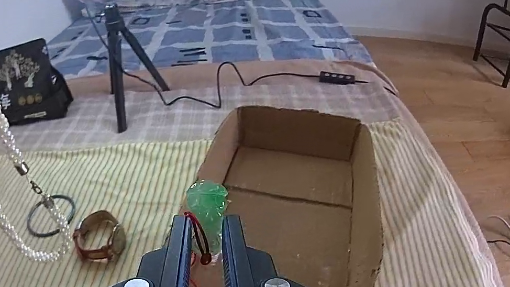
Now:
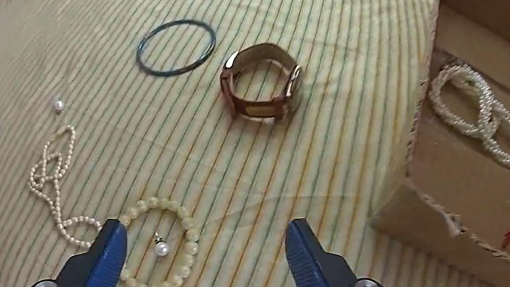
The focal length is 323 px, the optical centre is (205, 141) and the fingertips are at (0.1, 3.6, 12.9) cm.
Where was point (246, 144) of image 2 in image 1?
[91, 277]
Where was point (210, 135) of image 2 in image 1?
[70, 273]
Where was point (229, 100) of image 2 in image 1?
[78, 250]
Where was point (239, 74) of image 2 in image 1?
[87, 232]
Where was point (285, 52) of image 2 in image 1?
[112, 215]
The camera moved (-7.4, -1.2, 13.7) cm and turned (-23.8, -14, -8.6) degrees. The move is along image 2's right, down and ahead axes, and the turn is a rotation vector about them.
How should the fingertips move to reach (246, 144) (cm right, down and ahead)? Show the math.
Same point in image 1: (91, 277)
Lens distortion: too large to triangulate
Estimated depth ≈ 20.8 cm
Right of the camera = (x − centre x) × depth ÷ focal length = (246 − 205) × 20.8 ÷ 323 = 2.6 cm
Down from the camera = (y − centre y) × depth ÷ focal length = (144 − 141) × 20.8 ÷ 323 = 0.2 cm
From the fingertips = (right, down, depth) − fingertips = (2.6, 0.2, 20.8) − (0.1, 3.6, 12.9) = (2.5, -3.4, 7.9) cm
Between the fingers? no
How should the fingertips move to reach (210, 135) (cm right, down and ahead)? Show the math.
Same point in image 1: (70, 273)
Lens distortion: too large to triangulate
Estimated depth ≈ 21.5 cm
Right of the camera = (x − centre x) × depth ÷ focal length = (210 − 205) × 21.5 ÷ 323 = 0.3 cm
Down from the camera = (y − centre y) × depth ÷ focal length = (135 − 141) × 21.5 ÷ 323 = -0.4 cm
From the fingertips = (right, down, depth) − fingertips = (0.3, -0.4, 21.5) − (0.1, 3.6, 12.9) = (0.2, -4.0, 8.6) cm
Between the fingers? no
